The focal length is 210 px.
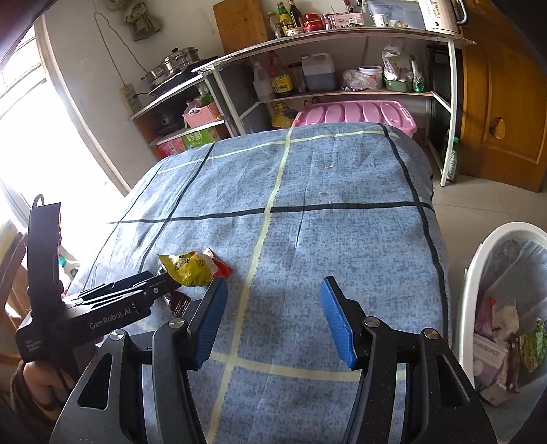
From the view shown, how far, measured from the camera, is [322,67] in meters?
0.80

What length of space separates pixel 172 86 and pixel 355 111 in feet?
3.04

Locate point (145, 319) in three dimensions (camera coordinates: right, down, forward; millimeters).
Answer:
(-139, 99, 186)

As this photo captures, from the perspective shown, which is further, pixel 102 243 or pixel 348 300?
pixel 102 243

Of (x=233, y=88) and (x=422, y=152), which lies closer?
(x=422, y=152)

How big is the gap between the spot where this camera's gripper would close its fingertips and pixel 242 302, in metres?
0.05

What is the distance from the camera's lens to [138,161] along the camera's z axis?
45.56 inches

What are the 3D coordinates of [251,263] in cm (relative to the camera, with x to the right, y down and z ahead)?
(-1.9, 3.1, 19.0)

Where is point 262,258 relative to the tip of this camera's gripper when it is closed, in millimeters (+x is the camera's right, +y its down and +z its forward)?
(-10, -11, 61)

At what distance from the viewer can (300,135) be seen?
12.68 inches

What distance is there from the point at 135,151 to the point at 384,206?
1475 mm

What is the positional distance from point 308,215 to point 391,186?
98mm

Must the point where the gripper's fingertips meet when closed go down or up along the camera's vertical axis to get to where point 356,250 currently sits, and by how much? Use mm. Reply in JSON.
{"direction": "up", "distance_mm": 20}

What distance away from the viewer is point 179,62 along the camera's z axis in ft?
2.63

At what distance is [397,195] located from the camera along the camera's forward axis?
0.618 feet

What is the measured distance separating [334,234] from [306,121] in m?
0.83

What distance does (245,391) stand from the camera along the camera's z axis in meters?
0.12

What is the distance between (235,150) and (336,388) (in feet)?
1.24

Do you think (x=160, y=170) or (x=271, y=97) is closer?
(x=160, y=170)

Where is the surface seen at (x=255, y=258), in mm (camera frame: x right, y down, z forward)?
(-15, 26, 193)

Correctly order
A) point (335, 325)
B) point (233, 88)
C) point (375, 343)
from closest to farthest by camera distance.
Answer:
1. point (375, 343)
2. point (335, 325)
3. point (233, 88)

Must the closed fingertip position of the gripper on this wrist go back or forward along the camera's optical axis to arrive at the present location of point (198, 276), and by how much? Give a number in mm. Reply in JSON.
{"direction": "forward", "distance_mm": 44}

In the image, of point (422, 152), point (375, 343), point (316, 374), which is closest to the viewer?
point (375, 343)

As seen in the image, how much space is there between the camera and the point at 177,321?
0.246 ft

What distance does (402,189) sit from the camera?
190 millimetres

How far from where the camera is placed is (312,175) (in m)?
0.25
